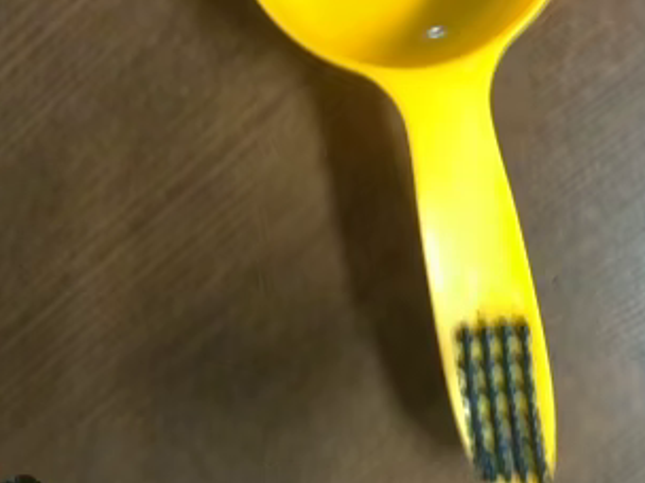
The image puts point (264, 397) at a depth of 6.8 inches.
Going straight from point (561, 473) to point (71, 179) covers 5.5 inches.
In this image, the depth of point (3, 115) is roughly 6.8 inches.
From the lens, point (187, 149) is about 6.6 inches away.
